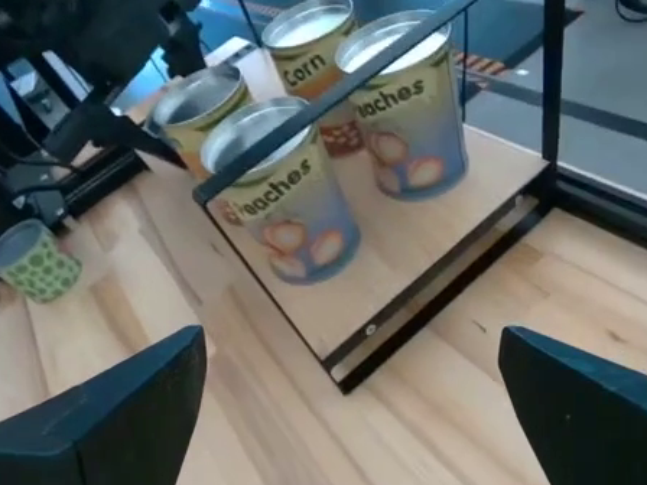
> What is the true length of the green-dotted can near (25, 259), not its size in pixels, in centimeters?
around 8.7 centimetres
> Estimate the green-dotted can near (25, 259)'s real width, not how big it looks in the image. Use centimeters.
5.6 centimetres
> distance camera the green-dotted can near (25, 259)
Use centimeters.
About 43.8 centimetres from the camera.
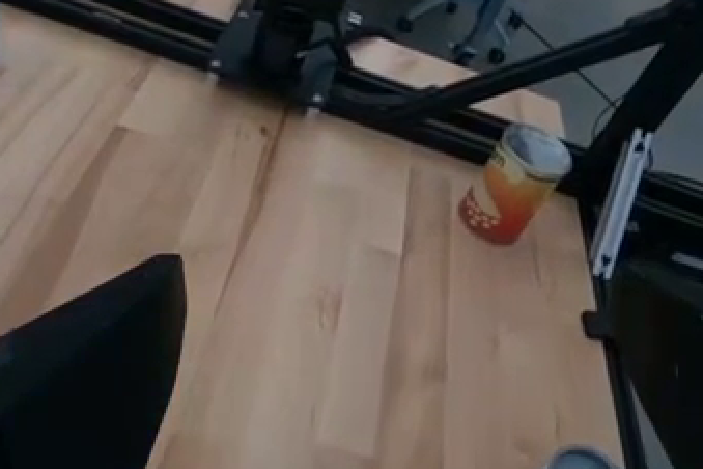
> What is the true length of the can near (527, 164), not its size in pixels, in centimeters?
around 11.5 centimetres
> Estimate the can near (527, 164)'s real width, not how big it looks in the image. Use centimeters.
6.0 centimetres
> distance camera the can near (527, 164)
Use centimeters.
About 59.2 centimetres from the camera.
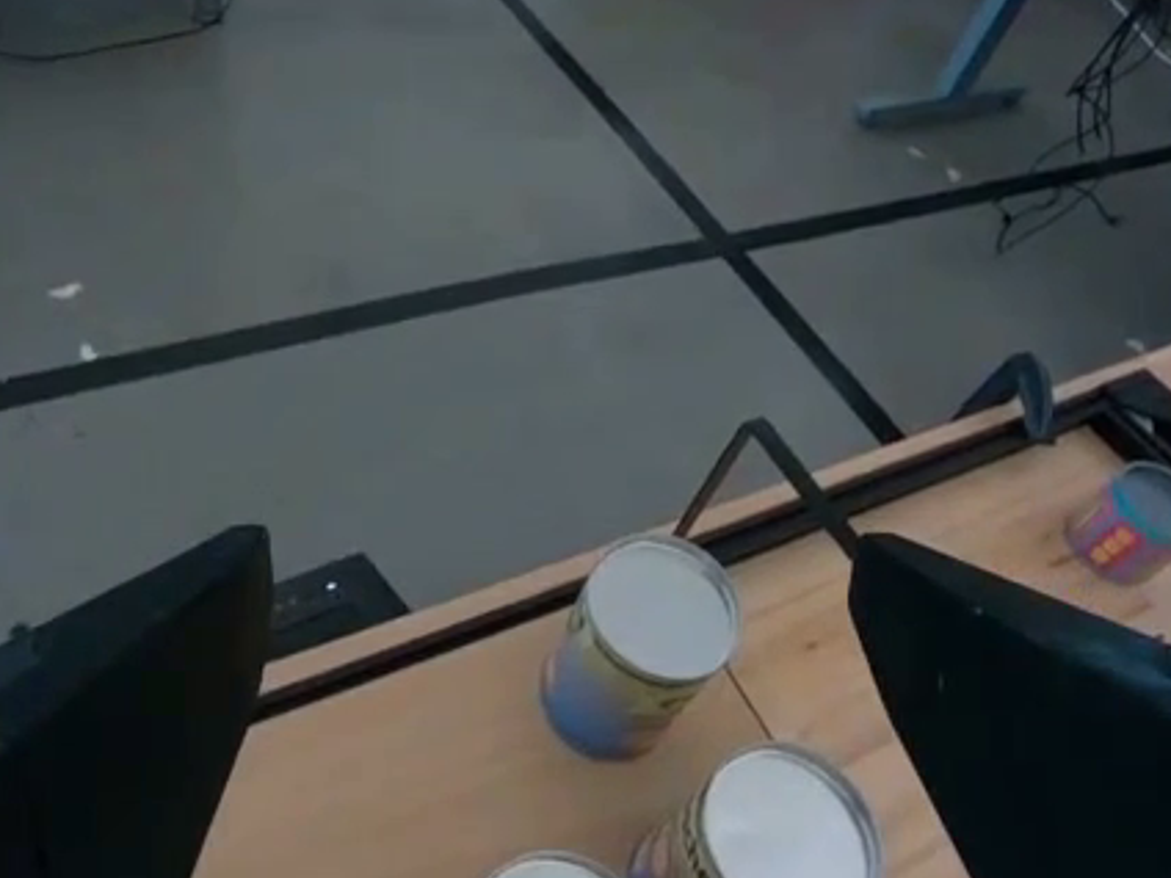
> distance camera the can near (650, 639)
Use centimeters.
About 36.5 centimetres from the camera.
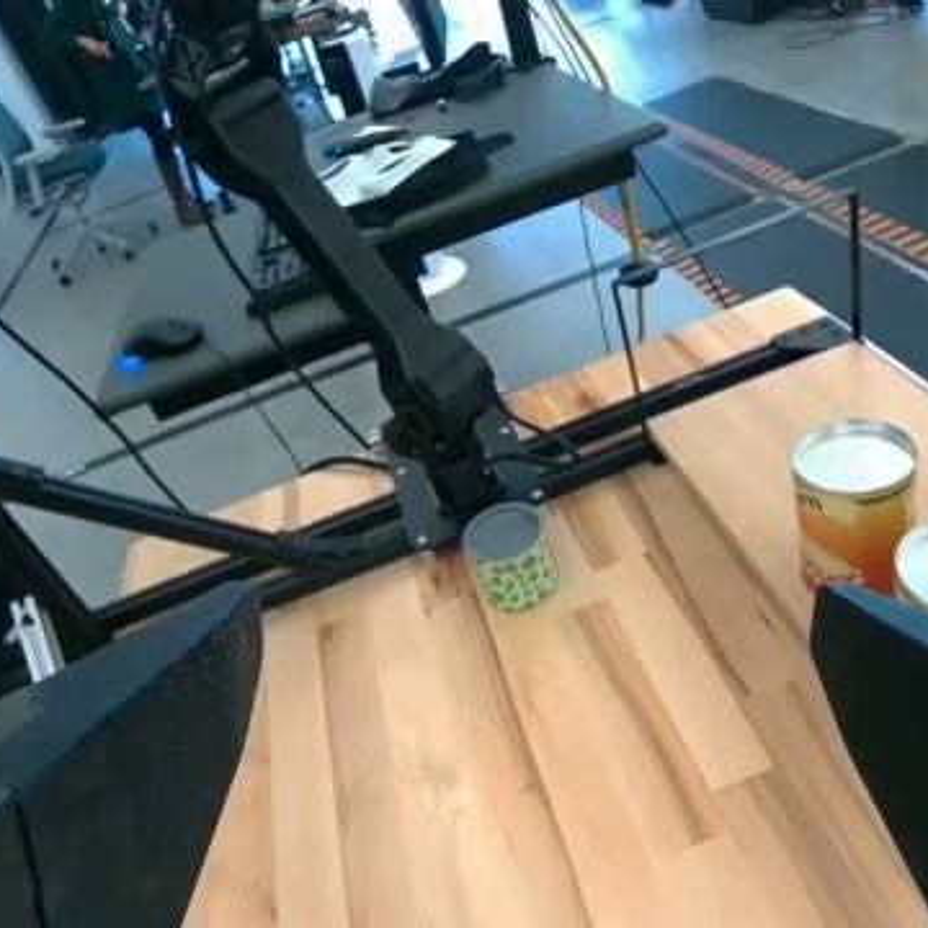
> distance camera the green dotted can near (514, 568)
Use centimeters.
About 62.9 centimetres from the camera.
